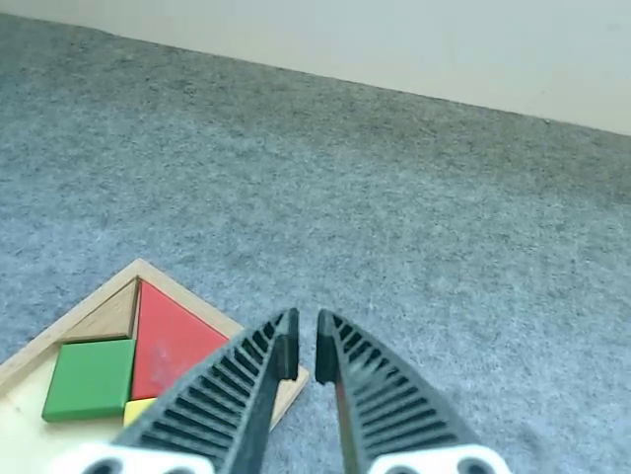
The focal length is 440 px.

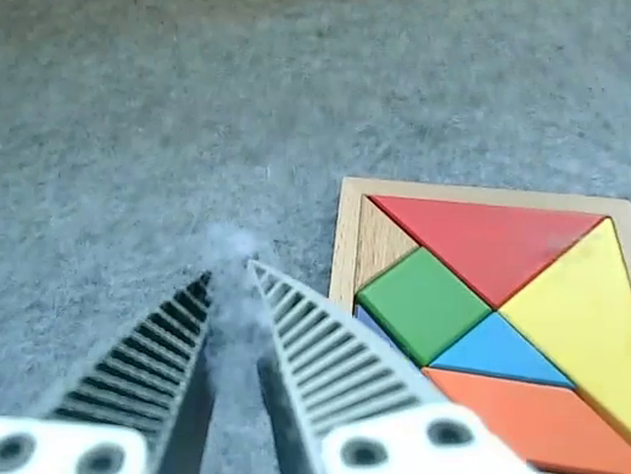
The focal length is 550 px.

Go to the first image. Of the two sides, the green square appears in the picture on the left.
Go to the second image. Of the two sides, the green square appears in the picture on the right.
